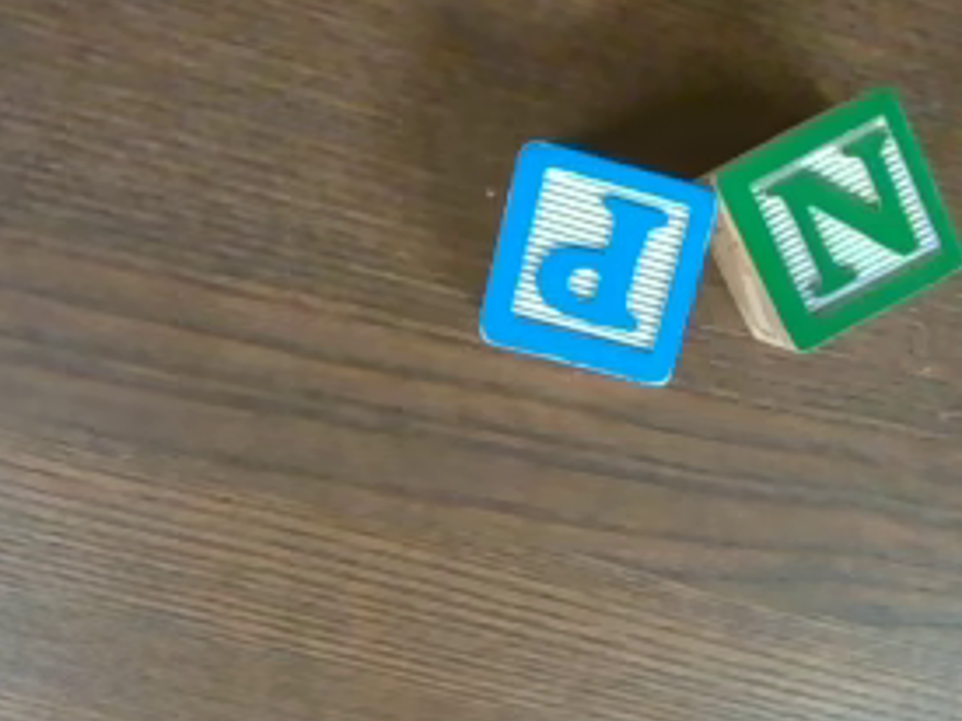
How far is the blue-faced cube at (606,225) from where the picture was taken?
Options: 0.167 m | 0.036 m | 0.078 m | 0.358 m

0.167 m

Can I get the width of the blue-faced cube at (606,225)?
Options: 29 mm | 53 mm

29 mm

